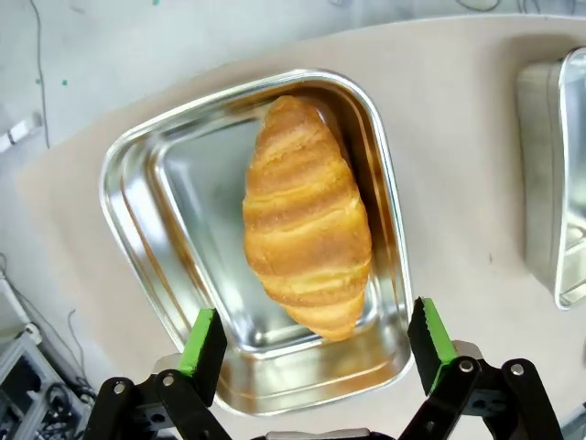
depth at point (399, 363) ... 18.8 centimetres.
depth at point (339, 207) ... 15.4 centimetres.
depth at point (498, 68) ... 17.0 centimetres.
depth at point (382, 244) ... 19.2 centimetres.
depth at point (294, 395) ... 19.9 centimetres.
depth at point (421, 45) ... 16.5 centimetres.
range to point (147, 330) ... 22.9 centimetres.
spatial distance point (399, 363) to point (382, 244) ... 7.6 centimetres.
